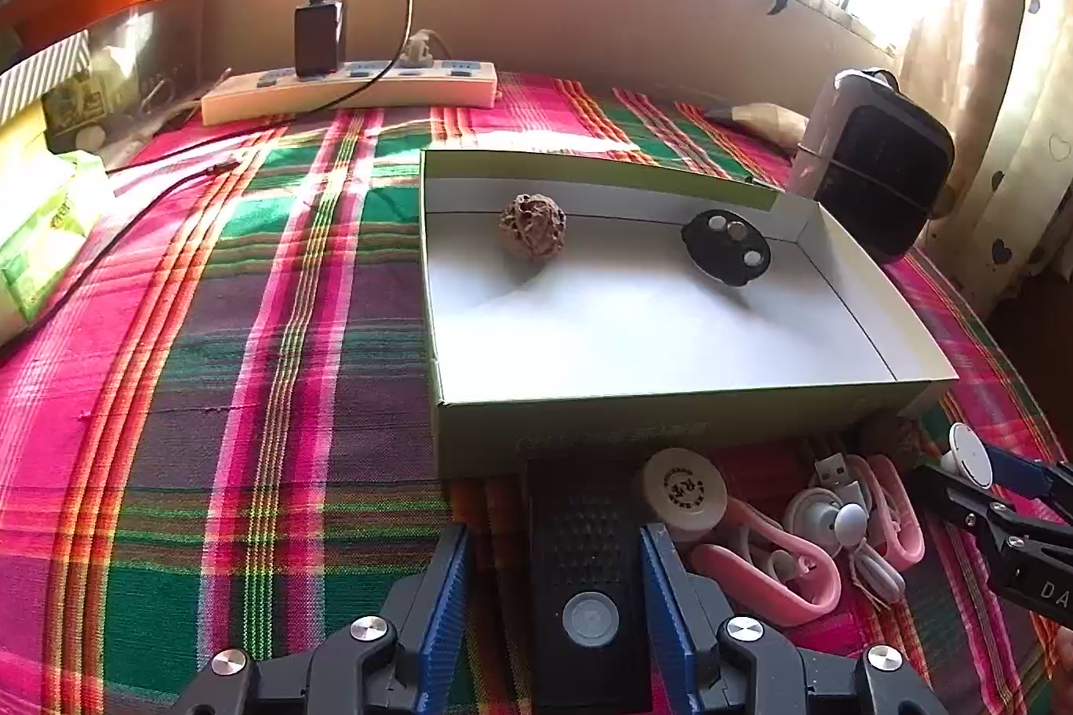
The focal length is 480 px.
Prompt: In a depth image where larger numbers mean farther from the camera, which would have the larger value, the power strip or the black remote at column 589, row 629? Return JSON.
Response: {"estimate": "the power strip"}

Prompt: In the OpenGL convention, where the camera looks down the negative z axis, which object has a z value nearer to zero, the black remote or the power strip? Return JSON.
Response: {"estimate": "the black remote"}

